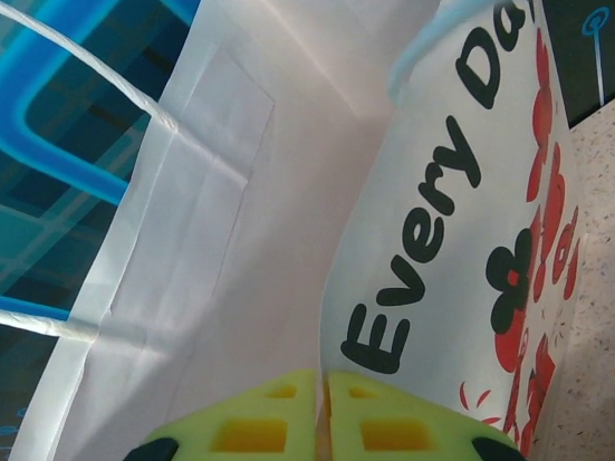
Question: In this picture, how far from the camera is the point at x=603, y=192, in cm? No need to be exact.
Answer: Approximately 30 cm.

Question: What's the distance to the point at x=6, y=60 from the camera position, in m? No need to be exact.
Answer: Maybe 0.18 m.

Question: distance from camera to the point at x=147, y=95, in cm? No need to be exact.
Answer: Roughly 20 cm from the viewpoint.

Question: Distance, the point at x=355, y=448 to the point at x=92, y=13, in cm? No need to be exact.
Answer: Estimated: 19 cm.

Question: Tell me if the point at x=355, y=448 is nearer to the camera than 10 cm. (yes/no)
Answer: yes

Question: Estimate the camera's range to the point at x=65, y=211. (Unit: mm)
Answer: Its depth is about 238 mm.

